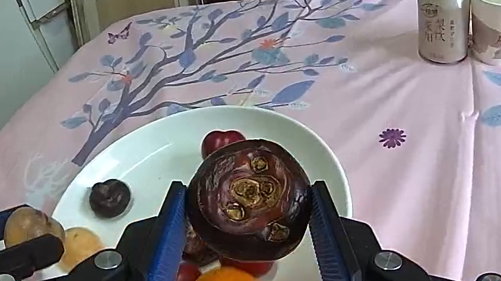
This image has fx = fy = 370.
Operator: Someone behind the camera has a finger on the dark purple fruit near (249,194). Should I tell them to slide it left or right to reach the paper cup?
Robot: right
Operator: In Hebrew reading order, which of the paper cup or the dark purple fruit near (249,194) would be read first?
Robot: the paper cup
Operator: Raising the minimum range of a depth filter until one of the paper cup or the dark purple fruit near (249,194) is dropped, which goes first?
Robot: the dark purple fruit
